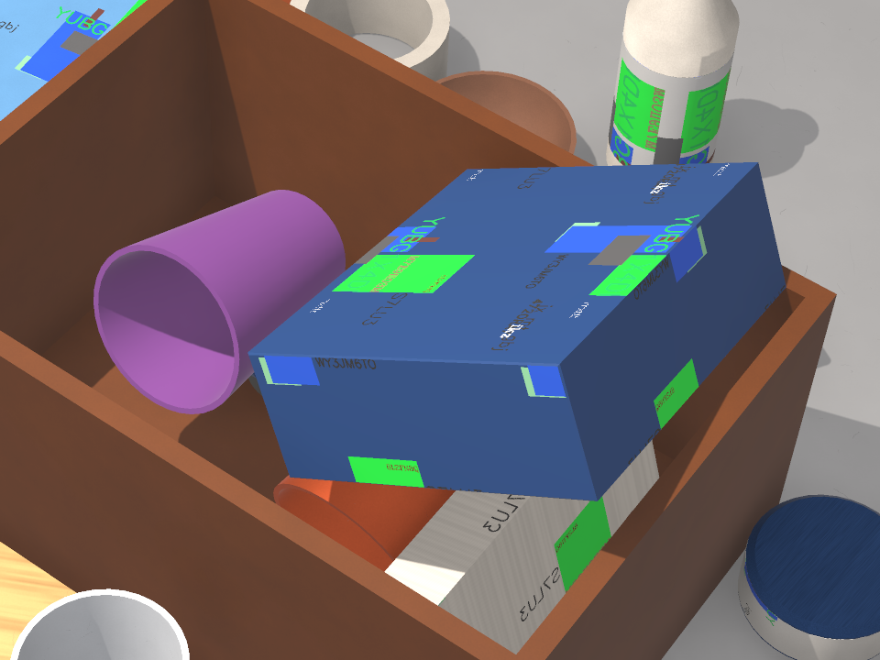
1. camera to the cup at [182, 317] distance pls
Approximately 44.1 inches
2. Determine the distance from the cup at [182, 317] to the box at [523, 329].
Approximately 10.5 inches
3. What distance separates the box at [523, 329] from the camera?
Approximately 35.9 inches
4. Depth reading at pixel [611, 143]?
Approximately 51.1 inches
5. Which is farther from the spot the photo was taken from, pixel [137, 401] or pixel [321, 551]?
Pixel [137, 401]
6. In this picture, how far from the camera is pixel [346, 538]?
Approximately 43.6 inches
